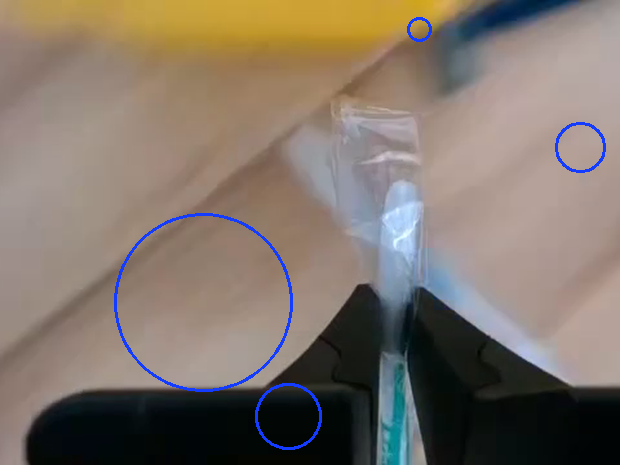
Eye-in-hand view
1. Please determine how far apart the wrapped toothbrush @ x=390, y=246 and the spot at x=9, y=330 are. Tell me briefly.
Somewhere around 14.2 cm.
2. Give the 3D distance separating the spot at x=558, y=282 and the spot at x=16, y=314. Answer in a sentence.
I'd say 21.3 cm.
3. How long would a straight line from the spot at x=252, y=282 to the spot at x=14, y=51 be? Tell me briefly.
About 11.2 cm apart.
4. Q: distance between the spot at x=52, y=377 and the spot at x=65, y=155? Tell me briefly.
Somewhere around 8.0 cm.
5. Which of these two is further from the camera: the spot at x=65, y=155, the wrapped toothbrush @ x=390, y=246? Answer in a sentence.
That's the spot at x=65, y=155.
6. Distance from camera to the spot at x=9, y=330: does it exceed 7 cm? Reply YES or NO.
YES.
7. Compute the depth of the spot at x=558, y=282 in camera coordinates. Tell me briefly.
Depth: 17.4 cm.
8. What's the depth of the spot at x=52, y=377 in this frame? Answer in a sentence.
It's roughly 16.0 cm from the lens.
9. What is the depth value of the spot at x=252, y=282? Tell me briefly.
Looks like 16.3 cm.
